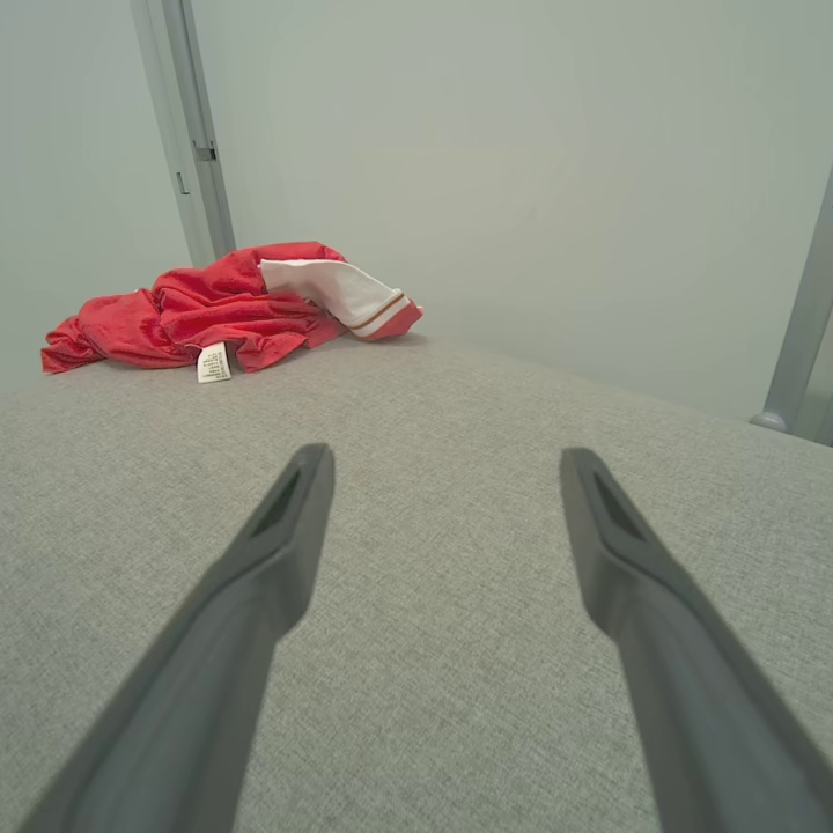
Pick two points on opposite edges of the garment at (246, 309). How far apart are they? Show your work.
Real span ≈ 32.2 cm
Endpoints: (41, 361), (373, 278)
Apparent span = √((373 − 41)² + (361 − 278)²) = 342 px
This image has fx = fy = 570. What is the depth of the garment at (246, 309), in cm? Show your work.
Distance from the camera = focal length × real span ÷ apparent span = 570 × 32.2 ÷ 342 = 53.7 cm
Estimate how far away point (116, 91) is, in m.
0.864
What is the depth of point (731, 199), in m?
0.594
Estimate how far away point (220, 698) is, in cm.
6.4
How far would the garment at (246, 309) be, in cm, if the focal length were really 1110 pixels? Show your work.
Distance from the camera = focal length × real span ÷ apparent span = 1110 × 32.2 ÷ 342 = 104.5 cm
